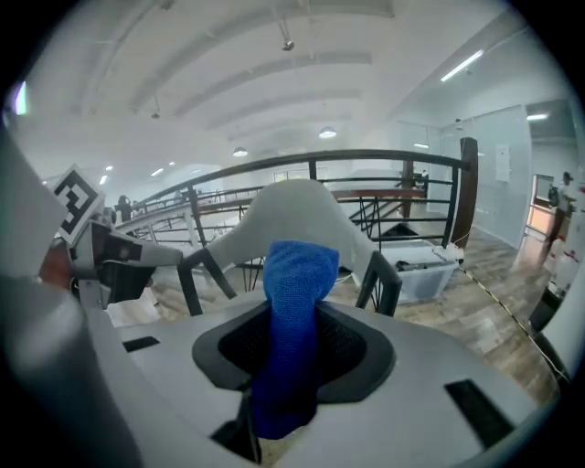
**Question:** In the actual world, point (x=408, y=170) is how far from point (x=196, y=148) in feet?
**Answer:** around 18.9 feet

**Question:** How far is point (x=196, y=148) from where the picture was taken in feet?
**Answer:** around 11.8 feet

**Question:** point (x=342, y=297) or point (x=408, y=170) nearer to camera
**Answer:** point (x=342, y=297)

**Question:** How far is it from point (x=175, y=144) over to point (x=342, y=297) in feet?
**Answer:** around 17.4 feet

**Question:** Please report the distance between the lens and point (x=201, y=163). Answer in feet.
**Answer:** around 12.9 feet

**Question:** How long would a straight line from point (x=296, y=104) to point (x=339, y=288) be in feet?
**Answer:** around 16.6 feet

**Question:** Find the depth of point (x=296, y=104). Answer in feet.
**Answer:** around 11.1 feet

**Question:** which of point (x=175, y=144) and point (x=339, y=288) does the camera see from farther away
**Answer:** point (x=175, y=144)

